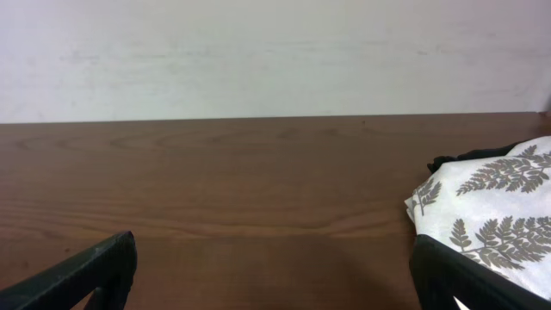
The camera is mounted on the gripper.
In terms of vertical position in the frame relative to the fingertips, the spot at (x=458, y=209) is further up.
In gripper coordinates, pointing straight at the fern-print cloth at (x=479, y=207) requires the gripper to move down.
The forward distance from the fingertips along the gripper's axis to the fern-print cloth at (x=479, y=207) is 5 inches.
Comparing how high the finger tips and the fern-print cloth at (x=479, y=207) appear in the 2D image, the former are lower.
